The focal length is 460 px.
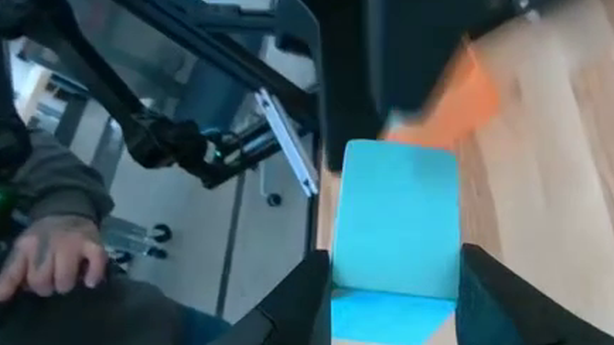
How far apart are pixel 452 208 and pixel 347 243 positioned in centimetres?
2.7

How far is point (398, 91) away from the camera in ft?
0.32

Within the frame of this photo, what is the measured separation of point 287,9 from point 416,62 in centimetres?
9.1

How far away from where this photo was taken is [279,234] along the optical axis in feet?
6.98

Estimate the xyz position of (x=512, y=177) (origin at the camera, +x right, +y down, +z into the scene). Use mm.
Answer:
(189, 4, 409)

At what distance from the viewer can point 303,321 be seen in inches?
2.81

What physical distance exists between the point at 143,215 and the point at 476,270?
11.511 ft

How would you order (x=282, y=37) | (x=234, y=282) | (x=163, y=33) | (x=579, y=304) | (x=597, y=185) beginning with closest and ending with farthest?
1. (x=282, y=37)
2. (x=579, y=304)
3. (x=597, y=185)
4. (x=163, y=33)
5. (x=234, y=282)

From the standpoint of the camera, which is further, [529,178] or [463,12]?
[529,178]

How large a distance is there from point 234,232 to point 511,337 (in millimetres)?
2440

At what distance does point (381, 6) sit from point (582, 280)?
32.1cm

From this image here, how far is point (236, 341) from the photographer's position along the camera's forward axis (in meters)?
0.06

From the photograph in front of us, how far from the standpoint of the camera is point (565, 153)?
38.2 cm

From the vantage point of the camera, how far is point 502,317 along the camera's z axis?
6.9 centimetres

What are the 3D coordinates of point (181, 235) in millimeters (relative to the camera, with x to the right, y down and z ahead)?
(-769, 392, 2886)

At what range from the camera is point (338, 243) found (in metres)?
0.10

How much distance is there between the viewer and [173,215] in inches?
122.00

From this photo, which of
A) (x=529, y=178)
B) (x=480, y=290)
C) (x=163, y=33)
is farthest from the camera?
(x=163, y=33)

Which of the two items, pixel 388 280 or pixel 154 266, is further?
pixel 154 266

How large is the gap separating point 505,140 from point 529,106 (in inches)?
1.54

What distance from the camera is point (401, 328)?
0.12 m

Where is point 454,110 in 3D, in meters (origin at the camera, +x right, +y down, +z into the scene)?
(0.146, -0.060, 0.445)

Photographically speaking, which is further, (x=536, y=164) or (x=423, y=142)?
(x=423, y=142)
